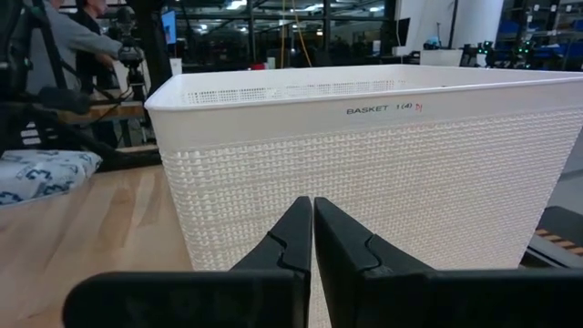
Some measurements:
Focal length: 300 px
Of point x=26, y=18 and point x=361, y=158, the more distant from the viewpoint is point x=26, y=18.
In the real scene, the bin at x=365, y=164 and point x=26, y=18 are separated by four hundred fifty-seven millimetres, point to point.
Point x=340, y=247 and point x=361, y=158 sit about one hundred seventeen millimetres from each other.
The straight-line distance between point x=363, y=154 and point x=355, y=292 is one hundred twenty-six millimetres.
The bin at x=365, y=164 appears at a camera distance of one hundred eighty-five millimetres.
